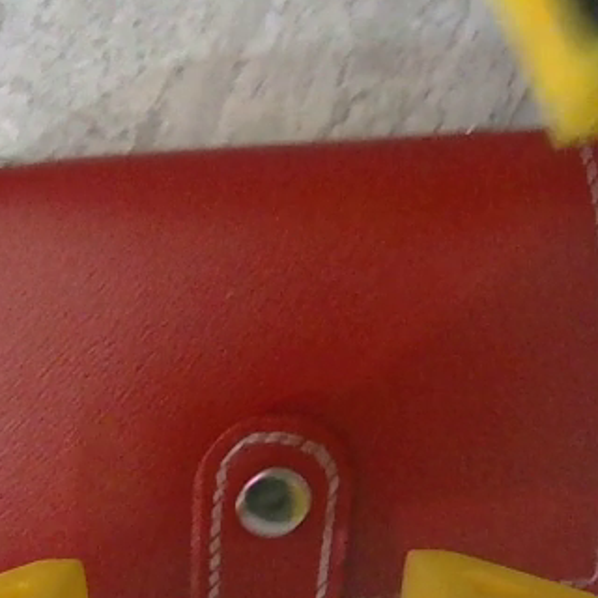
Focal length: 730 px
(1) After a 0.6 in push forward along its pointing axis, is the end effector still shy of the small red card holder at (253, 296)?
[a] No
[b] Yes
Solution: b
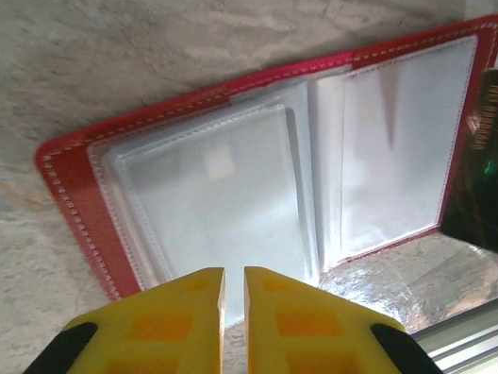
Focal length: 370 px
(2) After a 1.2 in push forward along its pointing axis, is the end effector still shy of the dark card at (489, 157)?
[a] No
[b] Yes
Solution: b
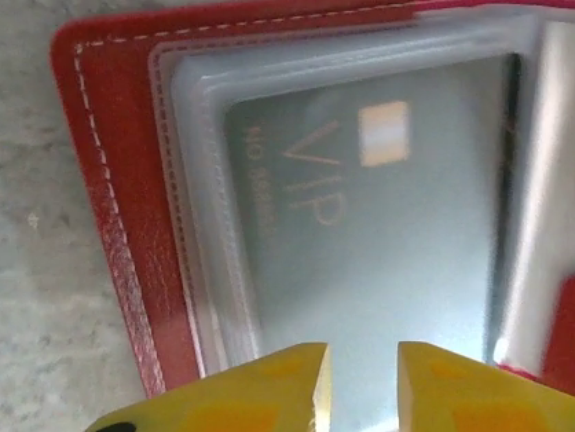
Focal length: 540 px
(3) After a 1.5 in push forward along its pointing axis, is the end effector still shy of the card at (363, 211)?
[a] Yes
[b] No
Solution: b
